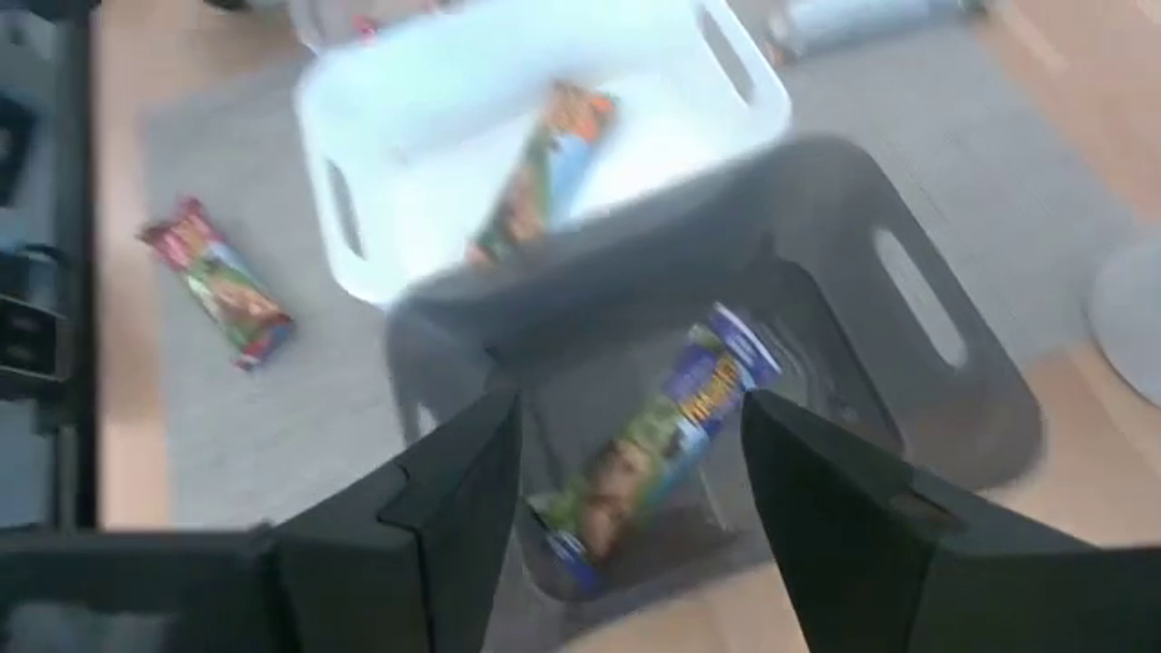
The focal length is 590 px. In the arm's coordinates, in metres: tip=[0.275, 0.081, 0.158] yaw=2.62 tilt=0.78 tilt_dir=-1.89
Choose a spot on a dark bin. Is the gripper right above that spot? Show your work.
Dark bin: pixel (563, 325)
Spot straight below the gripper: (675, 516)
Offset right in the picture ≈ -0.047 m
Offset up in the picture ≈ 0.088 m
Picture right, in the arm's axes = (cos(yaw), sin(yaw)) = (cos(2.62), sin(2.62)) = (-0.867, 0.498)
Picture up, in the arm's axes = (-sin(yaw), cos(yaw)) = (-0.498, -0.867)
Move = offset right × picture right + offset up × picture up = -0.047 × (-0.867, 0.498) + 0.088 × (-0.498, -0.867) = (-0.003, -0.100) m
New position = tip + move = (0.275, 0.081) + (-0.003, -0.100) = (0.272, -0.019) m
Distance to move = √((-0.003)² + (-0.100)²) = 0.100 m
Lined up (within 0.02 m)? 0.100 ≥ 0.02, so no
